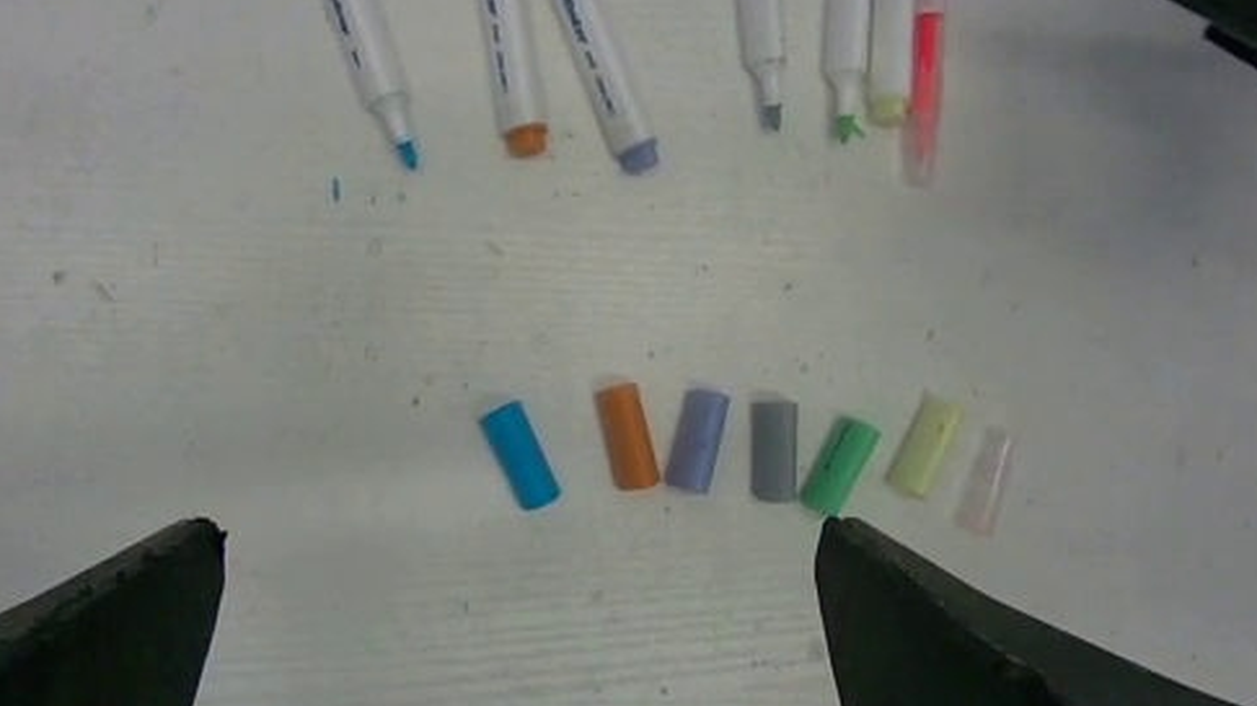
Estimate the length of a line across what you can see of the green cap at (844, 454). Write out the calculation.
Physical span ~ 3.0 cm
Endpoints: (817, 509), (861, 422)
Span in pixels = sqrt((861 - 817)**2 + (509 - 422)**2) = 97 px
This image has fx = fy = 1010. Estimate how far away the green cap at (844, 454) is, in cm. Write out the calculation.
Distance from the camera = focal length * physical span / span in pixels = 1010 * 3.0 / 97 = 31.2 cm
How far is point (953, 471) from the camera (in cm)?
32.1
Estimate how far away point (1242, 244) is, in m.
0.34
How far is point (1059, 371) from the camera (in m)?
0.33
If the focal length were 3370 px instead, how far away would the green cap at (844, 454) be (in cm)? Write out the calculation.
Distance from the camera = focal length * physical span / span in pixels = 3370 * 3.0 / 97 = 104.2 cm
